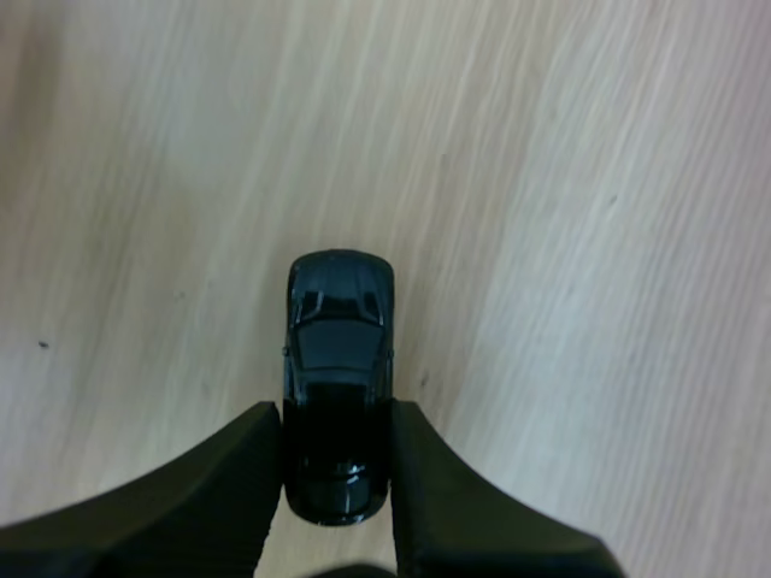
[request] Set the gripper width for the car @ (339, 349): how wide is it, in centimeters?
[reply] 2.6 centimeters
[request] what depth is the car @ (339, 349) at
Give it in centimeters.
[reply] 11.2 centimeters
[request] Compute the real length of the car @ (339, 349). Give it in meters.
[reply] 0.066 meters
